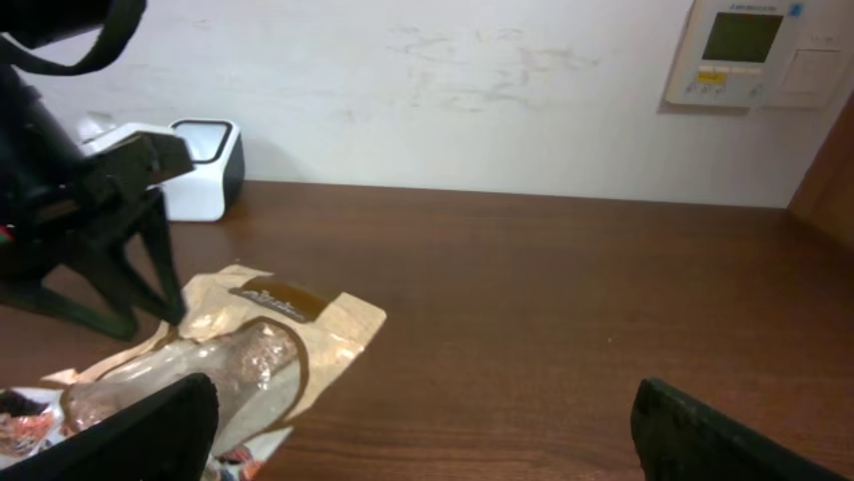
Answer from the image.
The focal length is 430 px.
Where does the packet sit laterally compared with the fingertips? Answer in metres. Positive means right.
-0.106
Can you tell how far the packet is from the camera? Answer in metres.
0.304
